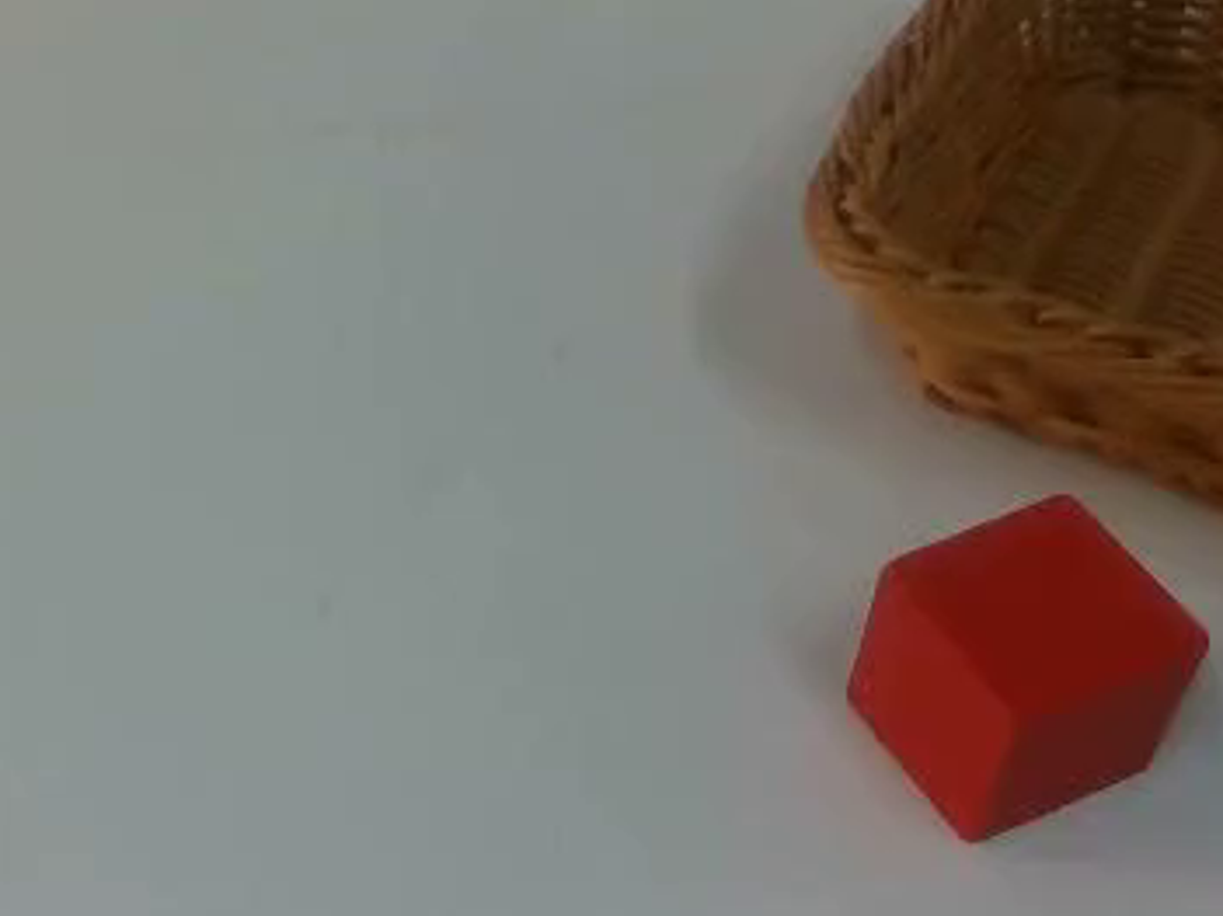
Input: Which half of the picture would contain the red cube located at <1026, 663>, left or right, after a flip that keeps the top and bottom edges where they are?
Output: Left.
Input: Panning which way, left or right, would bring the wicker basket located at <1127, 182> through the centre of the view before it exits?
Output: Right.
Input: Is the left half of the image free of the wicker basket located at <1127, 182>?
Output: Yes.
